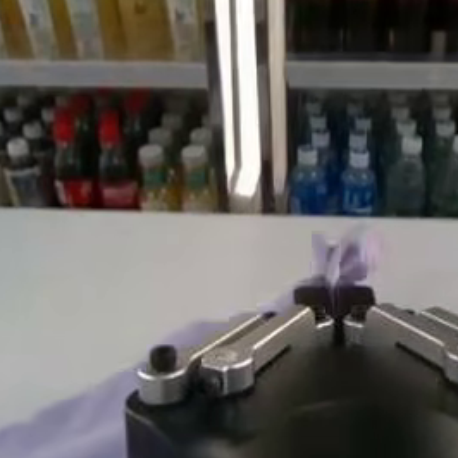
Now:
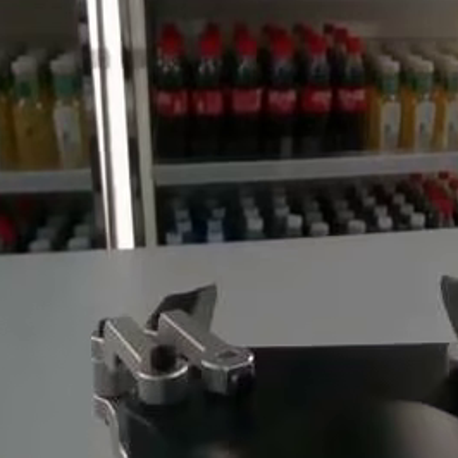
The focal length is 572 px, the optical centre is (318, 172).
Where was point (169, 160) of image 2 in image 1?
[307, 56]
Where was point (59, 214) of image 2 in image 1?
[175, 113]
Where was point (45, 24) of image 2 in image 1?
out of view
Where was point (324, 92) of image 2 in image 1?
out of view
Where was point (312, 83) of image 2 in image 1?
out of view
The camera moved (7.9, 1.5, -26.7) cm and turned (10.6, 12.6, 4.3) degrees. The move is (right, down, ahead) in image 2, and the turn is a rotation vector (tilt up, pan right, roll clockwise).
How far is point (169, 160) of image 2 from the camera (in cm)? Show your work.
Same point in image 1: (307, 56)
Lens distortion: small
With the camera's turn undone = (307, 56) rotated by (-10.6, -12.6, -4.3) degrees = (175, 168)
Parallax in y = 168 − 160 = 8 px, too small to triangulate
Estimated depth ≈ 109.7 cm
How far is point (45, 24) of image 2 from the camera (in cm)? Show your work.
Same point in image 1: out of view, so can't triangulate
Estimated depth ≈ 130.5 cm
